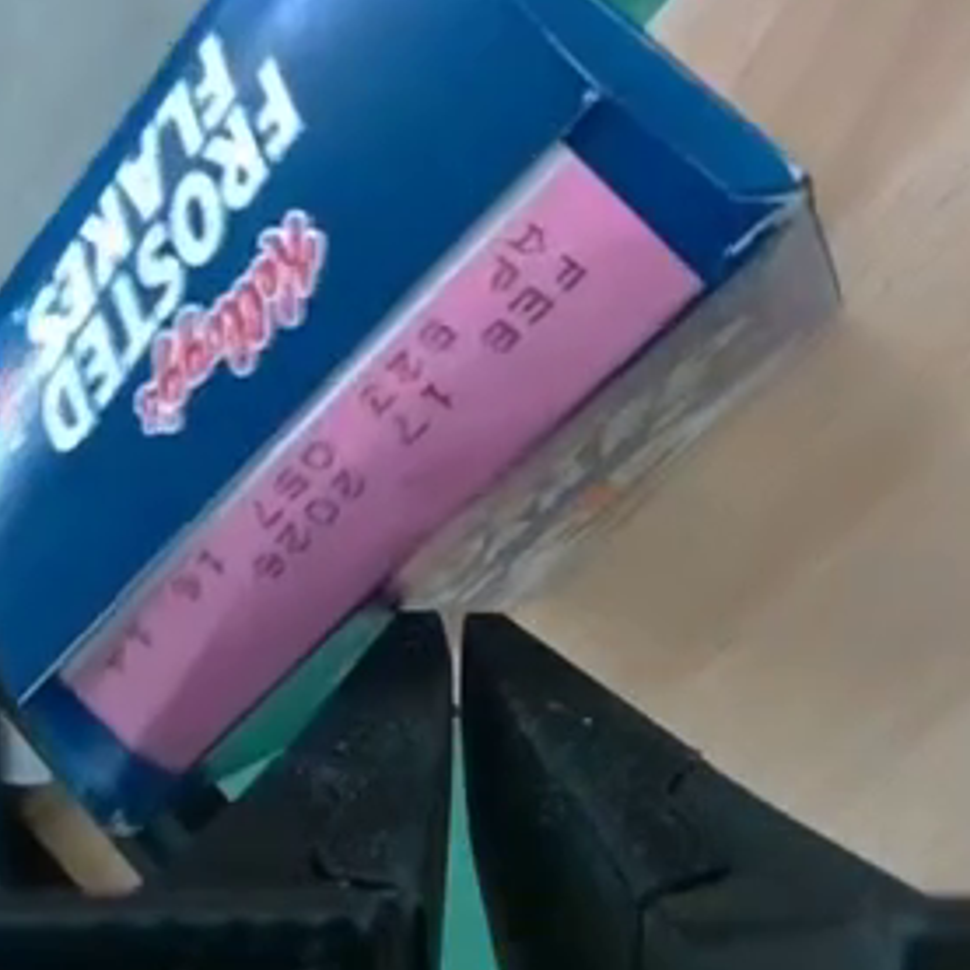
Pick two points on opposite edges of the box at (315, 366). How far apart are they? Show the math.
True size ≈ 7.1 cm
Edge pixels: (18, 709), (617, 19)
Size in the image = √((617 - 18)² + (709 - 19)²) = 914 px
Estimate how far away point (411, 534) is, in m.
0.083
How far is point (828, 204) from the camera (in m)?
0.175
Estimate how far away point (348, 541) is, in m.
0.084
